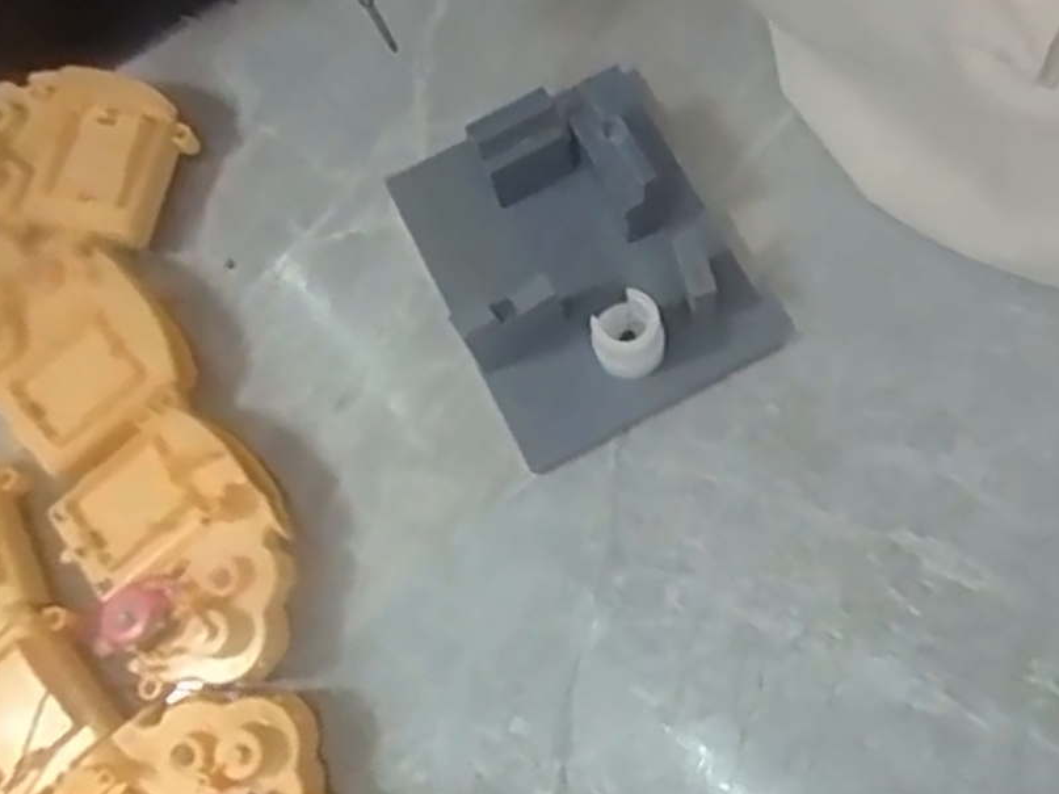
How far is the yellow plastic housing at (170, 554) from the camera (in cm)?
36.9
